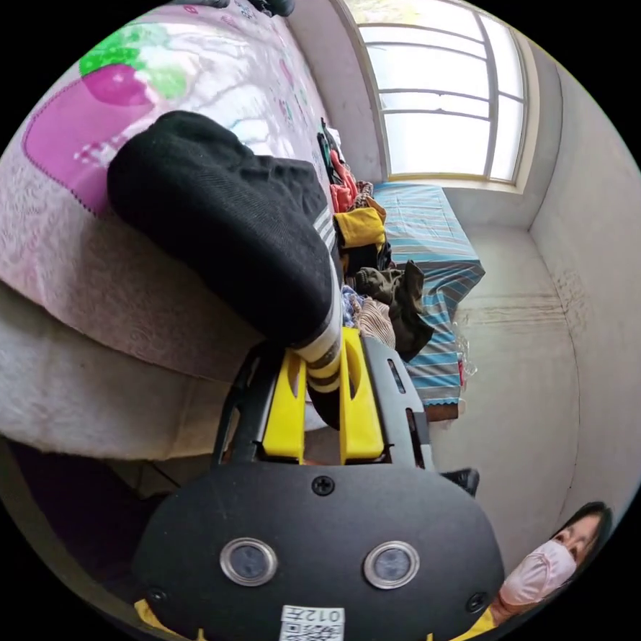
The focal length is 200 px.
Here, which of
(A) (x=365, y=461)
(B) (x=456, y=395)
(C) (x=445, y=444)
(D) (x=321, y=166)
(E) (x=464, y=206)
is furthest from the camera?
(E) (x=464, y=206)

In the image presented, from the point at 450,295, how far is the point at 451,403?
0.719 m

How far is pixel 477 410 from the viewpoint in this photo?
1.191m

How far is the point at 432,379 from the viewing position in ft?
3.185

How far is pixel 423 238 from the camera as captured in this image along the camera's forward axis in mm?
1263

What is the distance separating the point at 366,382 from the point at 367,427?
22mm

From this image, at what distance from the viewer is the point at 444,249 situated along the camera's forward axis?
3.903 feet

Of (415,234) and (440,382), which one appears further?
(415,234)

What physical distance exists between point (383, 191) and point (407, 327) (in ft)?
4.628

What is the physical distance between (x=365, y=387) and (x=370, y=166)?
2.104 meters

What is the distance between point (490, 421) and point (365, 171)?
94.06 inches

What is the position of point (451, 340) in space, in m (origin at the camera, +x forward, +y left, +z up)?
(1.032, -0.761, -0.105)

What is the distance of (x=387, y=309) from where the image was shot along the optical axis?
773 millimetres

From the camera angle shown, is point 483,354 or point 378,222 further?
point 483,354

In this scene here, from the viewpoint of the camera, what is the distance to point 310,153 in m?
0.500

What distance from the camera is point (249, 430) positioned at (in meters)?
0.064

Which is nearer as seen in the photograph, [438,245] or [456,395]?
[456,395]

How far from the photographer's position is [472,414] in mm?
1194

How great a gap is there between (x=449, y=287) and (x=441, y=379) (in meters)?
0.615

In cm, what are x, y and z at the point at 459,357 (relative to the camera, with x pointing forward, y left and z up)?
(101.5, -82.3, -20.7)

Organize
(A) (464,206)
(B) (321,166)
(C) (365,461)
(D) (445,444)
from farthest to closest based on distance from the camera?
(A) (464,206)
(D) (445,444)
(B) (321,166)
(C) (365,461)

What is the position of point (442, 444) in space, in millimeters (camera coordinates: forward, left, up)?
(1178, -928, -919)

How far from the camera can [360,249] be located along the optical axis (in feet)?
2.607
